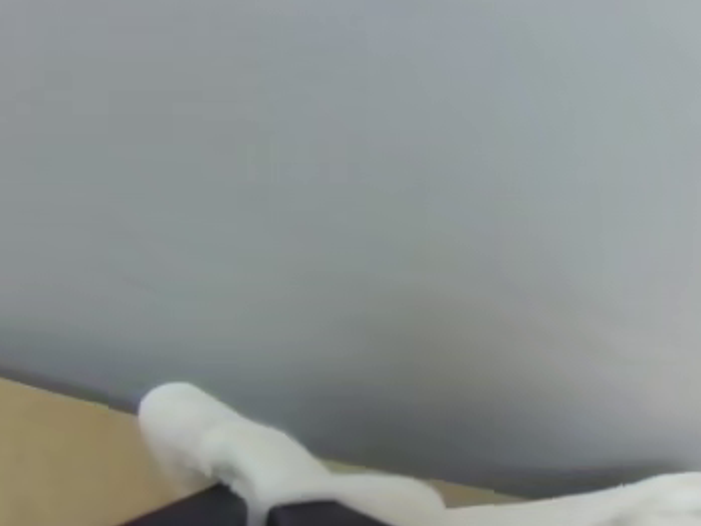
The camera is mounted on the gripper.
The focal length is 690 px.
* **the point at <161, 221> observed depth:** 10.5 in
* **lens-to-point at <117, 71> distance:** 8.6 in
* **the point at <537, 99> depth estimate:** 9.6 in
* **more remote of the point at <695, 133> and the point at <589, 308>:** the point at <589, 308>
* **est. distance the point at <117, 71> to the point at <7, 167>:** 2.5 in
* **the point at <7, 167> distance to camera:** 9.4 in
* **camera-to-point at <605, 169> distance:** 10.6 in
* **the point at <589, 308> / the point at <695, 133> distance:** 4.2 in
